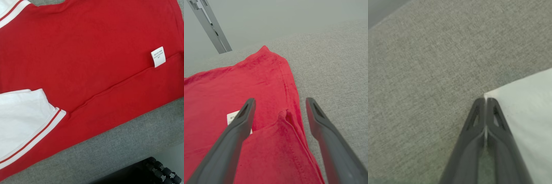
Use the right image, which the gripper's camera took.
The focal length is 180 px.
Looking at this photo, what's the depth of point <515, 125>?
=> 8.9cm.
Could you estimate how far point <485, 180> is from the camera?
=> 8.7cm.
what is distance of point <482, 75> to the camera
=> 9.9cm.
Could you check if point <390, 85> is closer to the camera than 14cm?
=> Yep.
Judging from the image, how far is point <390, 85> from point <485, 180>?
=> 7.7cm.
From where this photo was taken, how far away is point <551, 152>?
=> 8.0cm.
